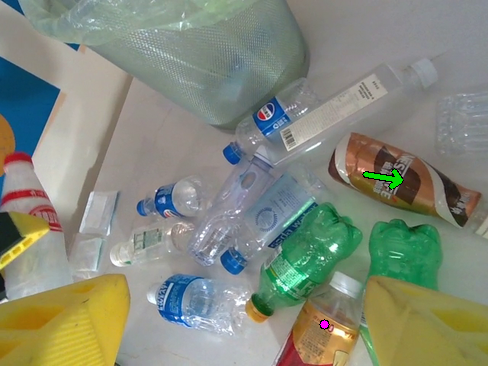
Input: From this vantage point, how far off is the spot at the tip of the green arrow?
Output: Approx. 28.2 cm.
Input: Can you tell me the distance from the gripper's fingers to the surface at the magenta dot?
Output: Approx. 21.9 cm.
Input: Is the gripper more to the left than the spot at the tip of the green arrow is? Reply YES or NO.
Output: YES.
